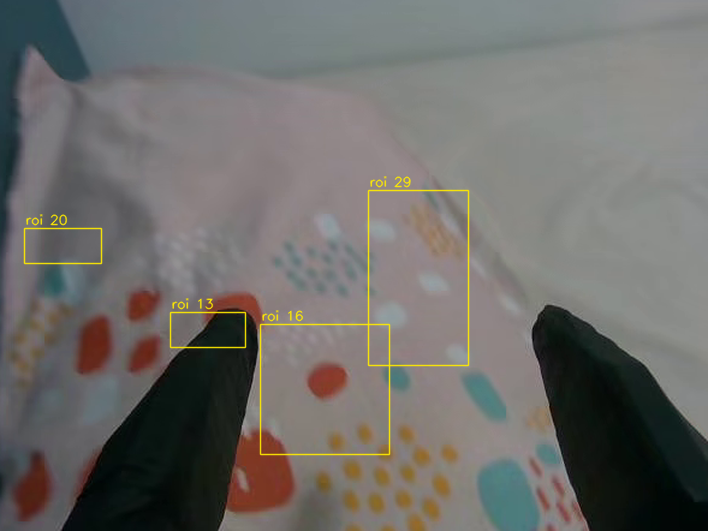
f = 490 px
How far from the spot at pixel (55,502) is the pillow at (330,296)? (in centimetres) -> 15.1 cm
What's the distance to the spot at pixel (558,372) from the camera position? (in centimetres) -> 9.4 cm
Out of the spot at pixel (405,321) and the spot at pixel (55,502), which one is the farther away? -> the spot at pixel (405,321)
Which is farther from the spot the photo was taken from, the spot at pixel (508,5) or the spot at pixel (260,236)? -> the spot at pixel (508,5)
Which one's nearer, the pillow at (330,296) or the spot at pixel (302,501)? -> the spot at pixel (302,501)
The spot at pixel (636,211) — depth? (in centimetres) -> 52.5 cm
